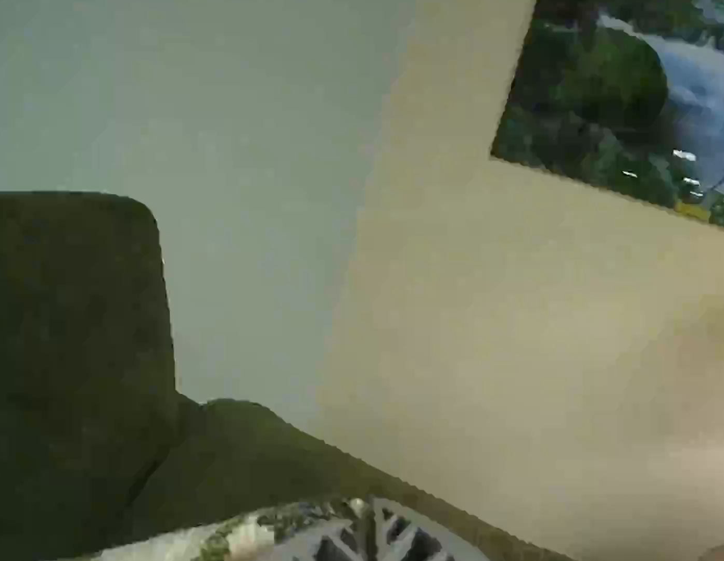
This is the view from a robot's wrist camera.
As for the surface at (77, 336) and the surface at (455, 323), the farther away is the surface at (455, 323).
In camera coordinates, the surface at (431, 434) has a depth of 1.49 metres.
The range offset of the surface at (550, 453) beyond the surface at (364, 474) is 0.81 metres.
